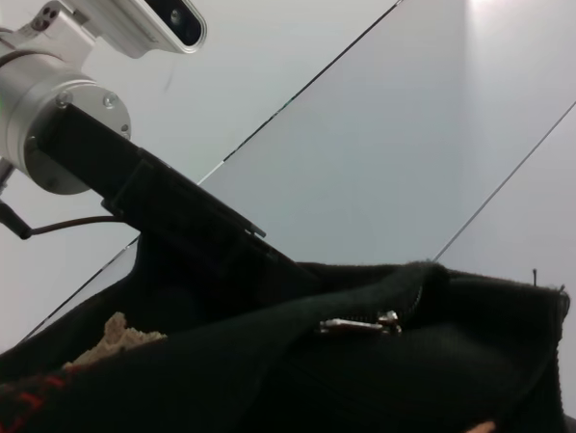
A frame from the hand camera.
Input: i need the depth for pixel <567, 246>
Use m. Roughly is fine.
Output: 0.67m
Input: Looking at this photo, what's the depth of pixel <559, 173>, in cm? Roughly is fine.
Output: 73cm
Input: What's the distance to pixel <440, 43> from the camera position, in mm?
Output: 911mm
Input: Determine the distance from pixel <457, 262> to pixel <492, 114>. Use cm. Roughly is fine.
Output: 24cm
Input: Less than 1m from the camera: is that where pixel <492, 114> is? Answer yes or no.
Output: Yes
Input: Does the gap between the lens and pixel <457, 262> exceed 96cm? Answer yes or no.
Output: No
